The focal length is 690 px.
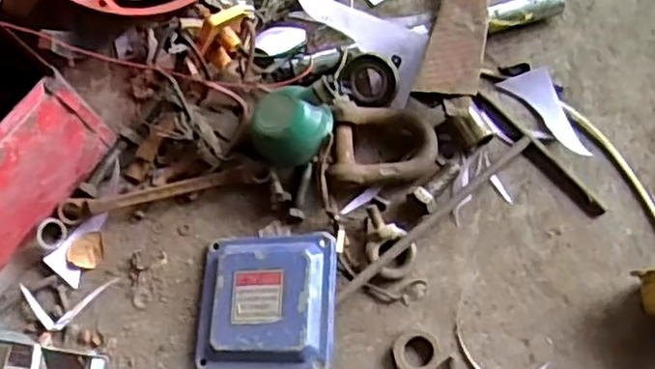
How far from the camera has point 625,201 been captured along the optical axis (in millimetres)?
580

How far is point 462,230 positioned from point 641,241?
147 mm

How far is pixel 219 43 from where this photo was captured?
0.593 m

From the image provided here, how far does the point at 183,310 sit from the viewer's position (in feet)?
1.846

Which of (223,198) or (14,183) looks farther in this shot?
(223,198)

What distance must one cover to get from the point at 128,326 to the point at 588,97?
0.448 m

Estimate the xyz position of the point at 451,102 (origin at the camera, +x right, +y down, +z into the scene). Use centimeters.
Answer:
(10.2, -6.7, 56.3)

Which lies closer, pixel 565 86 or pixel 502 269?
pixel 502 269

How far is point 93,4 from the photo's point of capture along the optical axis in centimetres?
59.7

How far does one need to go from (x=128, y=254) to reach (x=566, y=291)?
1.196 ft

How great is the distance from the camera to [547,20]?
0.649 metres

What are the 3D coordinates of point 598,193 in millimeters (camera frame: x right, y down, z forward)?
(230, 8, 582)

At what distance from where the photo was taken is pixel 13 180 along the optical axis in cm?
52.5

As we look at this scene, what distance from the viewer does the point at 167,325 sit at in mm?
562

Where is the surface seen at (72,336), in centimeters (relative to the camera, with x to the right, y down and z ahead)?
(-20.8, 12.4, 55.9)

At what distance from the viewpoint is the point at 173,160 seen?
60.7cm

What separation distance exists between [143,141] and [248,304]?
7.24 inches

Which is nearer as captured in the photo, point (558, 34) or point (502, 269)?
point (502, 269)

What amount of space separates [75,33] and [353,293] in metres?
0.351

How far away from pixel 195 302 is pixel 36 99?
20.1 centimetres

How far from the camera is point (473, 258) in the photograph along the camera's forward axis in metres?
0.569
